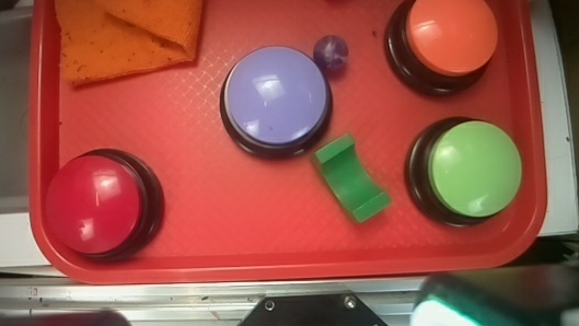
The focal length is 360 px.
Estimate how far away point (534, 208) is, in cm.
27.9
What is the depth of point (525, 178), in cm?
28.6
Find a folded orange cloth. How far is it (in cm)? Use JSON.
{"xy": [135, 2], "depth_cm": 27.5}
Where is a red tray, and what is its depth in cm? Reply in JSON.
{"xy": [265, 254], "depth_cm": 28.5}
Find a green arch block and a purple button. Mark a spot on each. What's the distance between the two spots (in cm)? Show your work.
Green arch block: at (351, 178), depth ≈ 28.1 cm
Purple button: at (276, 97), depth ≈ 25.8 cm
Offset in the image plane ≈ 8.1 cm
Depth offset = 28.1 − 25.8 = 2.3 cm
Distance = √(offset in the image plane² + depth offset²) = √(8.1² + 2.3²) = 8.4 cm
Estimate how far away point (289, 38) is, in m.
0.293
